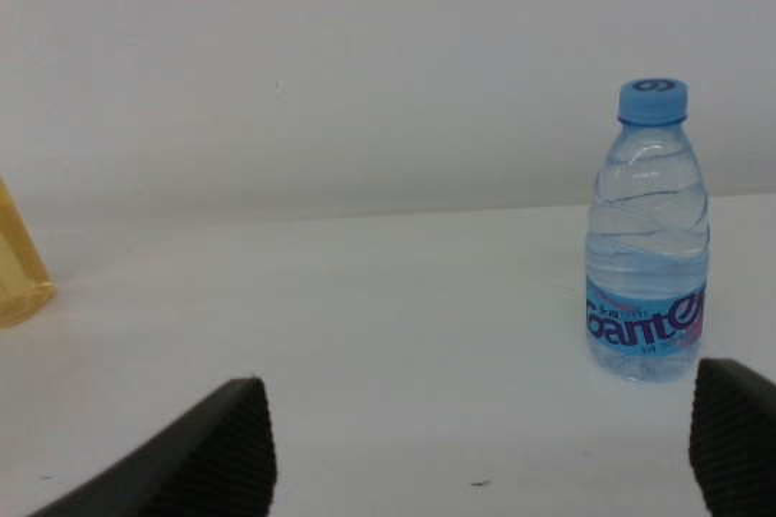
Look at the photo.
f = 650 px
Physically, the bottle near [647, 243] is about 15.9 centimeters in length.
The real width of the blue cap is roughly 3.0 centimeters.
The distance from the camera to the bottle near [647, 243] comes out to 32.7 centimeters.
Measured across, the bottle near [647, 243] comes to 6.0 centimeters.
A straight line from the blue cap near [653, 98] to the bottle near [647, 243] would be 7.1 centimeters long.
